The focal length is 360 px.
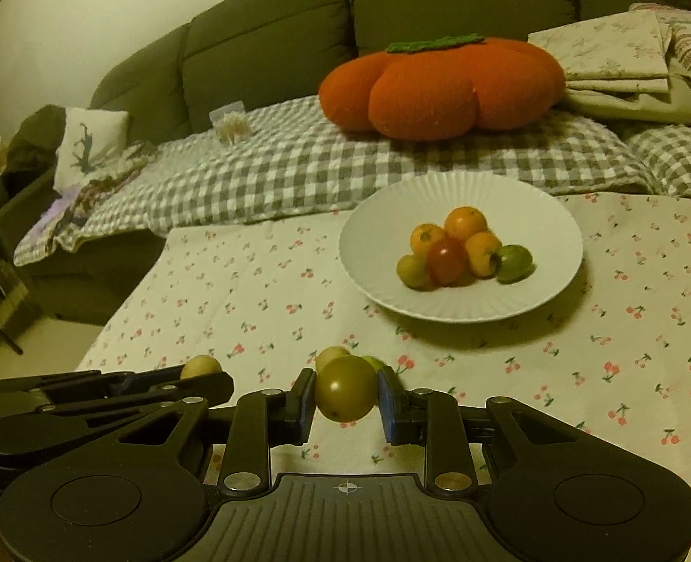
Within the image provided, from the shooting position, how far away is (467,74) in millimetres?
344

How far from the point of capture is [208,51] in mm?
896

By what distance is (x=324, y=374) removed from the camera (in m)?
0.130

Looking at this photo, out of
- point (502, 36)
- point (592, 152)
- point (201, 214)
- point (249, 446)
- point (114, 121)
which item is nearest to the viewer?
point (249, 446)

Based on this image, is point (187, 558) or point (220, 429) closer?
point (187, 558)

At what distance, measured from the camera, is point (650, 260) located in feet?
0.813

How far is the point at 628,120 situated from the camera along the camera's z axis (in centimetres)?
41.9

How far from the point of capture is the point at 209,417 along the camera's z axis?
0.086 meters

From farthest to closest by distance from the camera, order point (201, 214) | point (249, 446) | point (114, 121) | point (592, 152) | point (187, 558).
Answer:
point (114, 121) → point (201, 214) → point (592, 152) → point (249, 446) → point (187, 558)

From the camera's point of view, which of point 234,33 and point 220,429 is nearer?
point 220,429

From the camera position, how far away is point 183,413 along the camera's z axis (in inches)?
3.17

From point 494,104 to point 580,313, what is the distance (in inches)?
9.70

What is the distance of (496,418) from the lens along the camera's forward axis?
78 millimetres

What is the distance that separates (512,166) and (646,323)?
0.233 metres

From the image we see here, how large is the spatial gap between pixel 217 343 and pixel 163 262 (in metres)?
0.231

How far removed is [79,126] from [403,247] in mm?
1350

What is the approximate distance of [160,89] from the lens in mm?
966

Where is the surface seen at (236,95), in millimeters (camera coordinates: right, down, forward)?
(-317, -539, 910)

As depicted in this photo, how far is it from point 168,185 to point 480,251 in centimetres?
51.3

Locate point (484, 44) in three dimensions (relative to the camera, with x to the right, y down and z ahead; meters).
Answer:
(0.189, -0.325, 0.388)

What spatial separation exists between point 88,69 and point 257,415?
6.155 ft

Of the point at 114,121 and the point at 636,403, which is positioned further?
the point at 114,121

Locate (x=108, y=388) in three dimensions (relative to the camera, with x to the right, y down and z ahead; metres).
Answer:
(-0.137, 0.061, 0.168)
